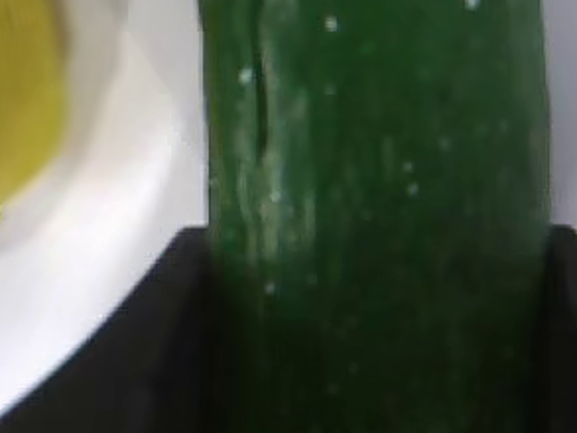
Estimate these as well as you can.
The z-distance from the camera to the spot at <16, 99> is 15.8 cm.
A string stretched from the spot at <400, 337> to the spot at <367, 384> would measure 0.6 cm.
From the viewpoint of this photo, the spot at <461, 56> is 9.3 cm away.
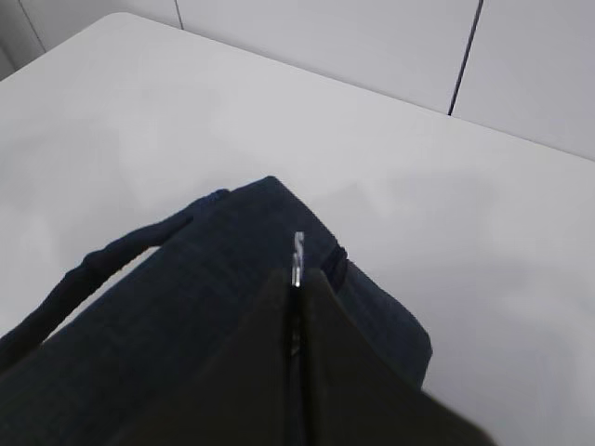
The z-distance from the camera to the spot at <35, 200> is 47.2 cm.
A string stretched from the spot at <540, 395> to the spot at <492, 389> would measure 3.1 cm.
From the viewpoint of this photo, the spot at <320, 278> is 11.0 cm away.
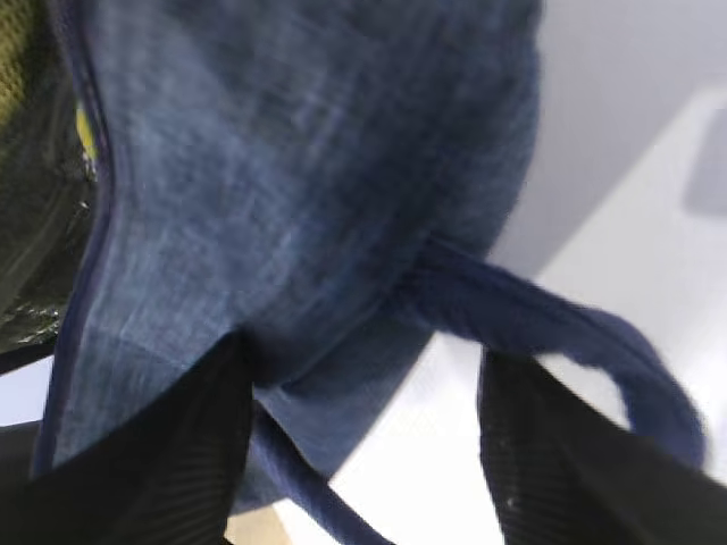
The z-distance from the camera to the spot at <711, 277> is 16.7 cm.
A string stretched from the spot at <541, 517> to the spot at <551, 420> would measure 1.3 cm.
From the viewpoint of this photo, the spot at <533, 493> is 8.4 cm away.
